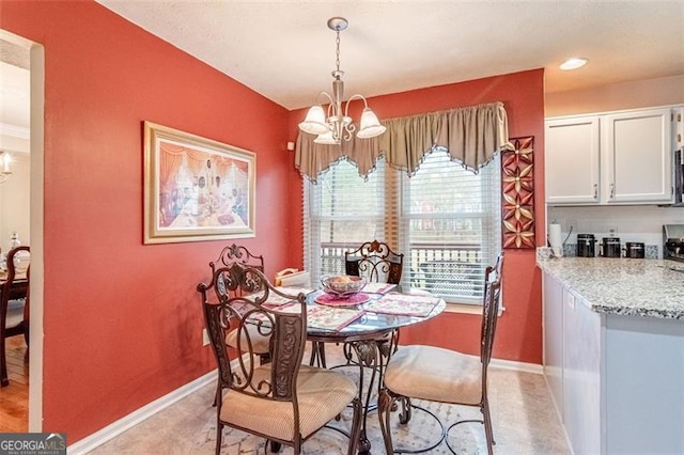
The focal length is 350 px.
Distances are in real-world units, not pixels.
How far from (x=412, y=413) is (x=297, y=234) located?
2.18 meters

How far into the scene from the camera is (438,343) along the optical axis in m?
3.21

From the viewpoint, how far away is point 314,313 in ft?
6.05

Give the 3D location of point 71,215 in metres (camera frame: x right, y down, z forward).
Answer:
(-1.46, -0.07, 1.88)

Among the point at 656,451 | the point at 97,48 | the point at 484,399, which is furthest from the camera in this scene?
the point at 97,48

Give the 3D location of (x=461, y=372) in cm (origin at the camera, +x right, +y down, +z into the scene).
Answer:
(61, 74, 177)

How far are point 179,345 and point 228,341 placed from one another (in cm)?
47

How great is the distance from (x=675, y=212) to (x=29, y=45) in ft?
15.4

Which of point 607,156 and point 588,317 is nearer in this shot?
point 588,317

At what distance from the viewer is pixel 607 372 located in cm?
129

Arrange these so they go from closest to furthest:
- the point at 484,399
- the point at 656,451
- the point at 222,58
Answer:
the point at 656,451 → the point at 484,399 → the point at 222,58

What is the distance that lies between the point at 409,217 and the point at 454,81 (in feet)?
4.23

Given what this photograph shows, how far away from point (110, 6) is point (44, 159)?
3.32 ft

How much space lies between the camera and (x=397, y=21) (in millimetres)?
2205

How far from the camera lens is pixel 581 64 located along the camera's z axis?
280cm

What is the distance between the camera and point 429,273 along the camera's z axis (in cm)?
333

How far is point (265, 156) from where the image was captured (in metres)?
3.51

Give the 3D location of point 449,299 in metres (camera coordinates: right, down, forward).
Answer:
(1.00, 0.67, 3.24)

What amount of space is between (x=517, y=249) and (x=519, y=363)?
96cm

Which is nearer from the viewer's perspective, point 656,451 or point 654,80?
point 656,451

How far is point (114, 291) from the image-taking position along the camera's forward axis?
2096mm

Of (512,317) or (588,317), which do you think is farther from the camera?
(512,317)

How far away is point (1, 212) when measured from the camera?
4719 millimetres
